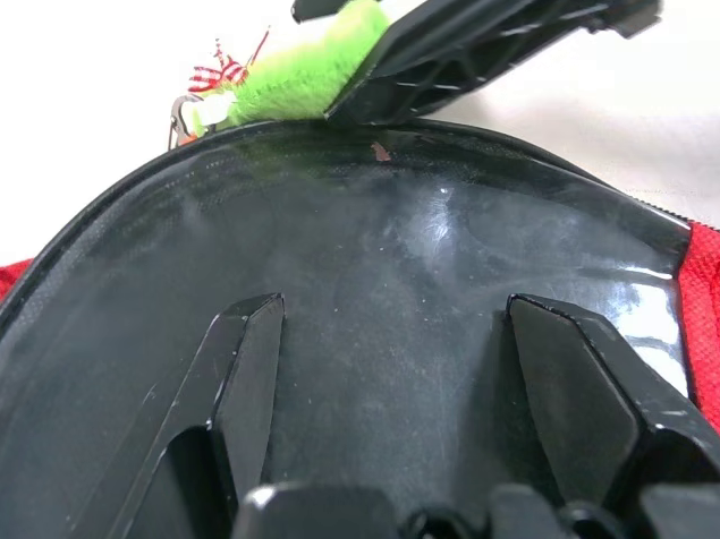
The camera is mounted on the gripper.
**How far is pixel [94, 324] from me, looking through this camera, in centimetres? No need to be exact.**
Approx. 11 centimetres

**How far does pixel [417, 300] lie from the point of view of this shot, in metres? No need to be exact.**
Approx. 0.11 metres

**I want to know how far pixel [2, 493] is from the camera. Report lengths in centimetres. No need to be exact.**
Approx. 9 centimetres

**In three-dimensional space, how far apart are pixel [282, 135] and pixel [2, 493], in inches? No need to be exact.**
Approx. 5 inches

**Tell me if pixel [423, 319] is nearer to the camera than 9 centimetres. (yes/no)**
No

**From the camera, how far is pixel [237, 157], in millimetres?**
Approx. 141 millimetres

